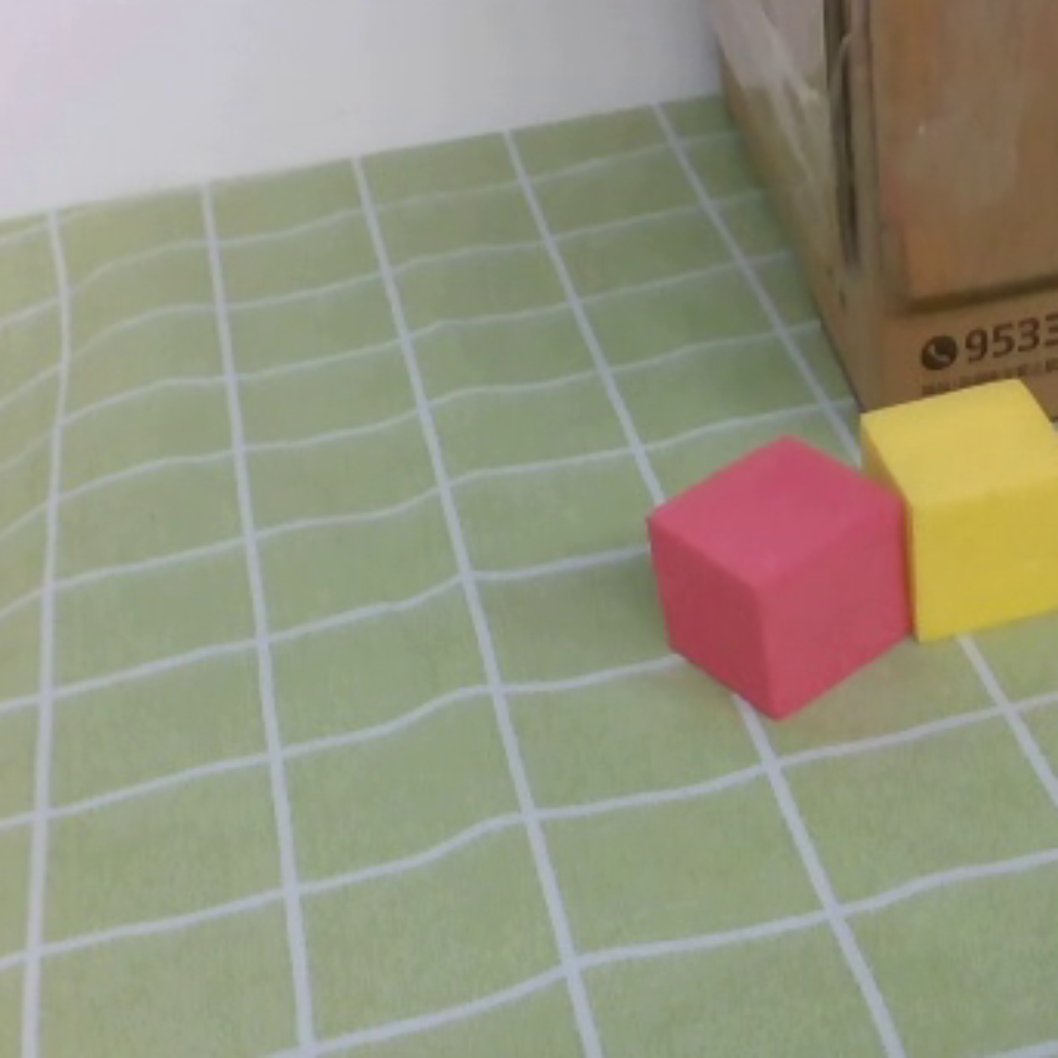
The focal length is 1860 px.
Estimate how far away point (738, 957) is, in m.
0.327
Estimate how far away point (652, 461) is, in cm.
45.0
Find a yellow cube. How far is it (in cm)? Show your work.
Pixel: (982, 470)
Endpoints: (954, 391), (1011, 619)
Apparent size = sqrt((1011 - 954)^2 + (619 - 391)^2) = 235 px
Physical size ≈ 4.8 cm
Depth = focal length * physical size / apparent size = 1860 * 4.8 / 235 = 38.0 cm
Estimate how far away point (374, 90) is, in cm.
59.0
